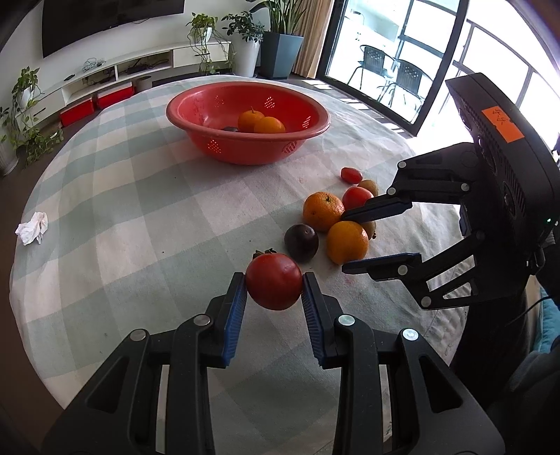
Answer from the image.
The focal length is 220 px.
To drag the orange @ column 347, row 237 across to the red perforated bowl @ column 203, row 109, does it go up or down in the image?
Up
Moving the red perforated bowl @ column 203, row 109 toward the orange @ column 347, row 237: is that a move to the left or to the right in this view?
Right
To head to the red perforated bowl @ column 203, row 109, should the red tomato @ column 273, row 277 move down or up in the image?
Up
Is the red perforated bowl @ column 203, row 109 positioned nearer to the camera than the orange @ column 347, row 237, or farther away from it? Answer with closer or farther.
Farther
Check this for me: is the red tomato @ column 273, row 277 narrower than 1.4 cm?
No
